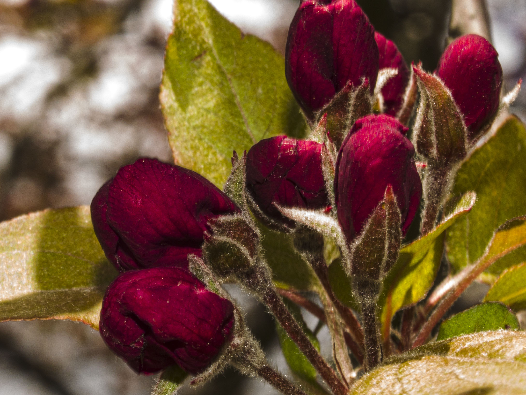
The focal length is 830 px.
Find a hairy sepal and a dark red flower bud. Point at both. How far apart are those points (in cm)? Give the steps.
Hairy sepal: at (240, 336), depth ≈ 6.7 cm
Dark red flower bud: at (155, 214), depth ≈ 6.5 cm
Offset across the image ≈ 1.2 cm
Depth offset = 6.7 - 6.5 = 0.2 cm
Total distance = sqrt(offset across the image^2 + depth offset^2) = sqrt(1.2^2 + 0.2^2) = 1.2 cm
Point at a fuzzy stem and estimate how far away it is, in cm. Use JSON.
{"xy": [339, 306], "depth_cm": 8.0}
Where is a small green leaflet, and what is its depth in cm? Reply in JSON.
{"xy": [417, 267], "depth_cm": 7.7}
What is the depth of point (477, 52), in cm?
7.3
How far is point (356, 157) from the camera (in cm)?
6.4
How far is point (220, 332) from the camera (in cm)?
6.4
